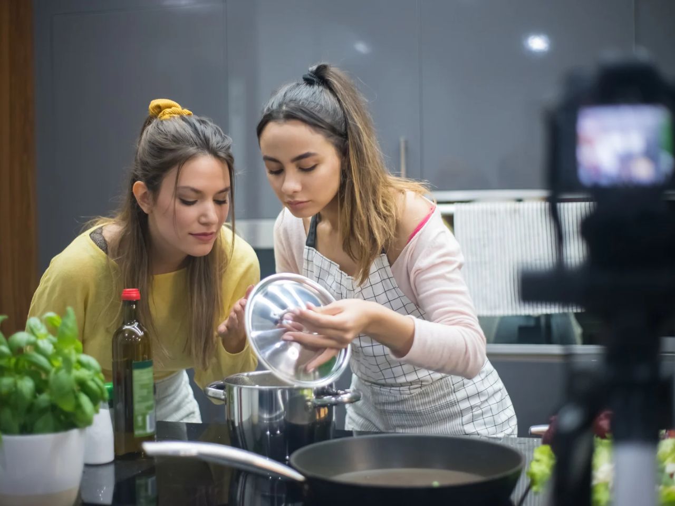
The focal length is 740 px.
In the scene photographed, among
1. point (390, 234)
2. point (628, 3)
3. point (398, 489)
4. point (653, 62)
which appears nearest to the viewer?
point (653, 62)

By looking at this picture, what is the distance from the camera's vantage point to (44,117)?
9.64ft

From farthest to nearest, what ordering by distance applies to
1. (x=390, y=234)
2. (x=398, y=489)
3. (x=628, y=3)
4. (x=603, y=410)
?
(x=628, y=3) → (x=390, y=234) → (x=398, y=489) → (x=603, y=410)

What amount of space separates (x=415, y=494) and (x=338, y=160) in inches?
33.0

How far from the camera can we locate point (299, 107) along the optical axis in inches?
53.7

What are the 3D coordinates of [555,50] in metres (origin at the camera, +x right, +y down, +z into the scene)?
(0.70, -0.65, 2.39)

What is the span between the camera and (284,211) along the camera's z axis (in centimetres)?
168

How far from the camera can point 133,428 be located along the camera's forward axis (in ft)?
3.63

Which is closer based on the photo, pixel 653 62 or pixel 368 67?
pixel 653 62

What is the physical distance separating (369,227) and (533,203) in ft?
3.64

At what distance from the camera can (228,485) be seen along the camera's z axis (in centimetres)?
94

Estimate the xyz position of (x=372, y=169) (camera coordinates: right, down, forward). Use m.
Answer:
(0.07, -0.16, 1.46)

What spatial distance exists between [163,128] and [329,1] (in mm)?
1286

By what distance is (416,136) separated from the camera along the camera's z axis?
251 centimetres

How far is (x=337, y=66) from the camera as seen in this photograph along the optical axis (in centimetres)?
258

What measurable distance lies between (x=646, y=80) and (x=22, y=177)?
289 cm

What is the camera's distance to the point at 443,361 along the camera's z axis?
48.6 inches

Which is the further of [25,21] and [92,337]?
[25,21]

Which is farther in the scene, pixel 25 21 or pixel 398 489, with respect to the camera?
pixel 25 21

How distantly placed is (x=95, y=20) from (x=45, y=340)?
2.34 m

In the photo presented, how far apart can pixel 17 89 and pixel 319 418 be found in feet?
7.95

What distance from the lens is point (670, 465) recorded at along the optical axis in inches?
31.4

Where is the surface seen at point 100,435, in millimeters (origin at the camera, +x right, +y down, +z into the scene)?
(-336, 260, 1056)
